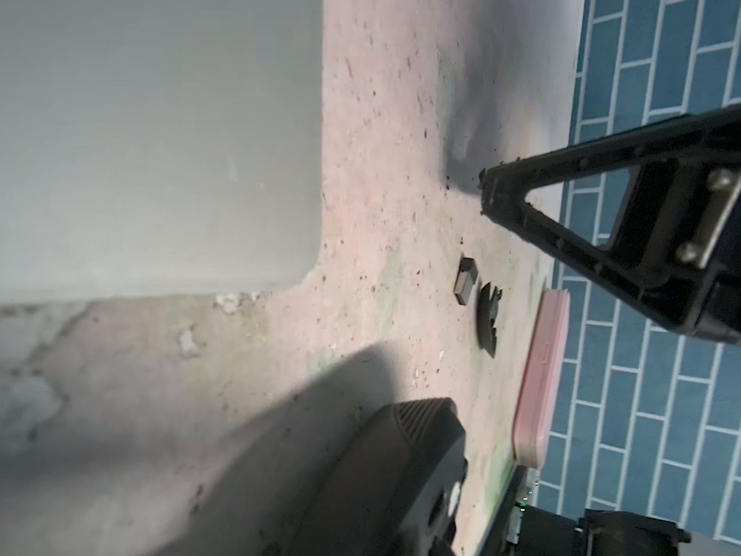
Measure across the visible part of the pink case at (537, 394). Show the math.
Real span ≈ 19.6 cm
Opposite edges: (525, 465), (557, 290)
Apparent span = √((557 - 525)² + (465 - 290)²) = 178 px
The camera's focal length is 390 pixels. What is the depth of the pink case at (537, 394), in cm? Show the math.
Depth = focal length · real span / apparent span = 390 · 19.6 / 178 = 42.9 cm
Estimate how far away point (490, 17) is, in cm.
18.4
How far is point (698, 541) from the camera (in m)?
0.325
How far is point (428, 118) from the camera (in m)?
0.140
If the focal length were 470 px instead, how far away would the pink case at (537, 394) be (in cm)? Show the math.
Depth = focal length · real span / apparent span = 470 · 19.6 / 178 = 51.8 cm
